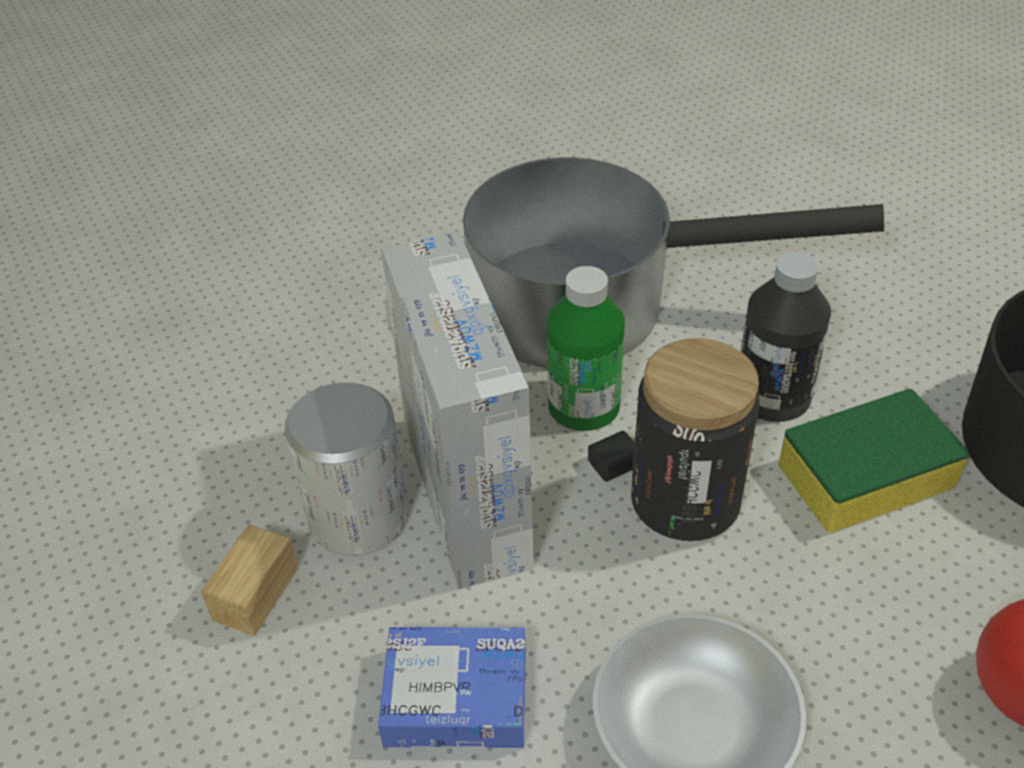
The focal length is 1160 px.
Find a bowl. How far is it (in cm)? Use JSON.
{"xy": [698, 698], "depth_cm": 74.5}
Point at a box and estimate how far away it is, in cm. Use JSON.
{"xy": [454, 688], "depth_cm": 72.8}
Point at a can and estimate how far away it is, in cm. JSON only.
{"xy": [348, 467], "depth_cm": 76.4}
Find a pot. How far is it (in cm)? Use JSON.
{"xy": [606, 234], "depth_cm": 105.4}
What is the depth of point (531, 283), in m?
0.900
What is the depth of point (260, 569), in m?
0.785
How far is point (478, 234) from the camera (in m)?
1.005
